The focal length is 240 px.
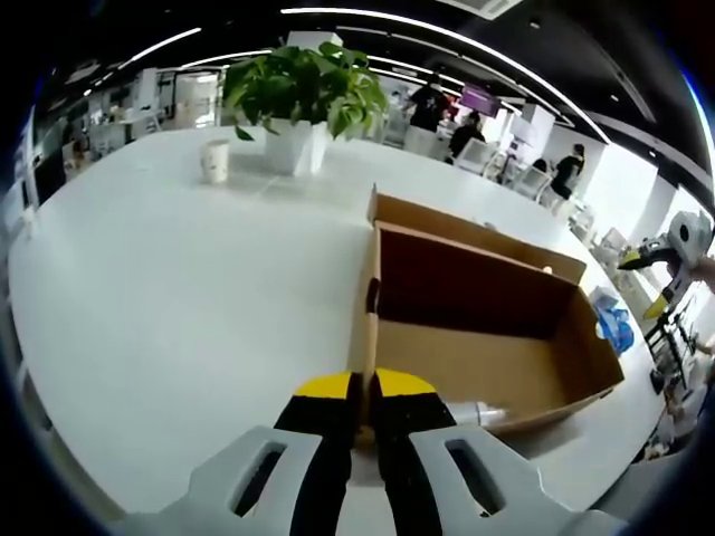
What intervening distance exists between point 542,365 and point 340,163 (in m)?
0.63

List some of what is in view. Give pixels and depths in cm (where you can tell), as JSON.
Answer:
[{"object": "paper cup", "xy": [215, 160], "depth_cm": 36.1}, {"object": "table", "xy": [168, 313], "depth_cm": 17.7}, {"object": "pack", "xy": [612, 318]}, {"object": "potted plant", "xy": [302, 89], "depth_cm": 32.2}]

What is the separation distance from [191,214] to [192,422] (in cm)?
31.8

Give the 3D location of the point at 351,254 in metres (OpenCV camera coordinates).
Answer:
(-0.019, -0.017, 0.311)

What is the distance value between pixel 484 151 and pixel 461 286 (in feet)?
8.82

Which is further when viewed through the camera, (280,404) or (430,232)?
(430,232)

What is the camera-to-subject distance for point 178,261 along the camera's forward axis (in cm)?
22.9

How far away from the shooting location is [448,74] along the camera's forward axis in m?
4.37

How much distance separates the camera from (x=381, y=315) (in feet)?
0.75

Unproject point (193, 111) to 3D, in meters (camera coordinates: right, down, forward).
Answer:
(-3.420, -3.103, 2.962)

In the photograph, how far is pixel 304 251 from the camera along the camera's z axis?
0.969 ft

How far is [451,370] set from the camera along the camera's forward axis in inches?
7.68

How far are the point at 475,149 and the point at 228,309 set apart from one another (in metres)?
2.74

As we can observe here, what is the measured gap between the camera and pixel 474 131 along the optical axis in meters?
2.17

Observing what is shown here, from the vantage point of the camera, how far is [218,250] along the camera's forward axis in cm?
26.1

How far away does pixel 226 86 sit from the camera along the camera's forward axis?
0.887 feet

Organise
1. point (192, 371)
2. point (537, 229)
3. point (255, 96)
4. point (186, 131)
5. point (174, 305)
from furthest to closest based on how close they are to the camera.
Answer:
point (186, 131)
point (537, 229)
point (255, 96)
point (174, 305)
point (192, 371)
